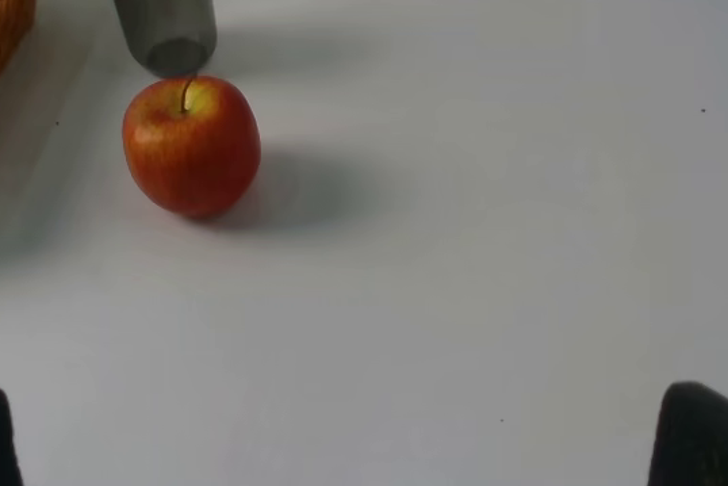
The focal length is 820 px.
The width of the red apple at (x=191, y=136) is 3.0 inches.
In camera coordinates, the red apple at (x=191, y=136) has a depth of 17.7 inches.
